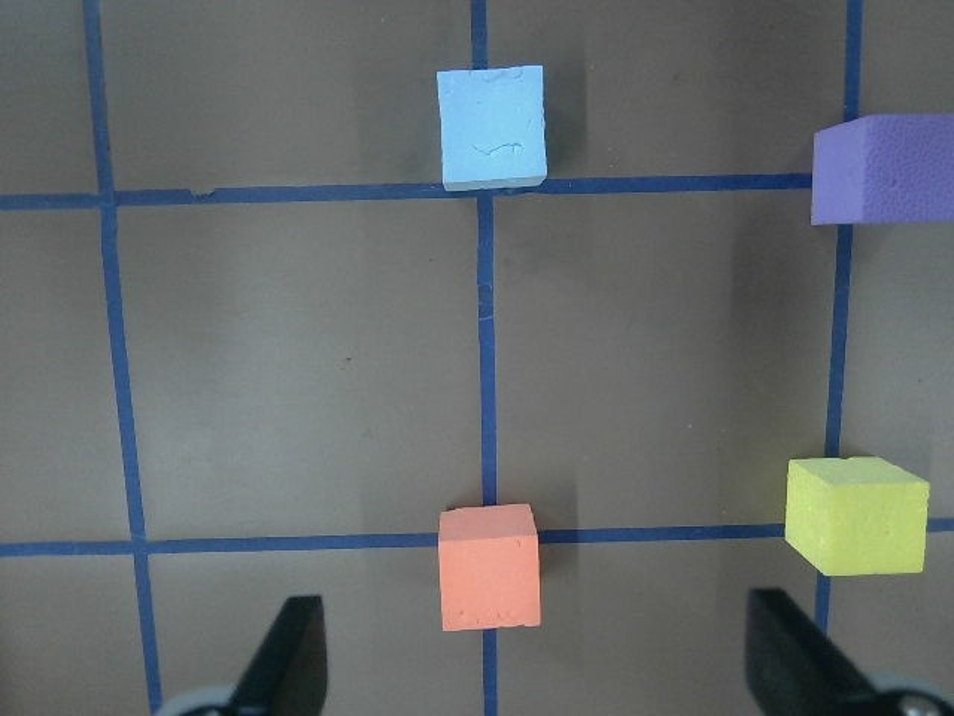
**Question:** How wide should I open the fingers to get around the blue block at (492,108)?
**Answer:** Probably around 56 mm.

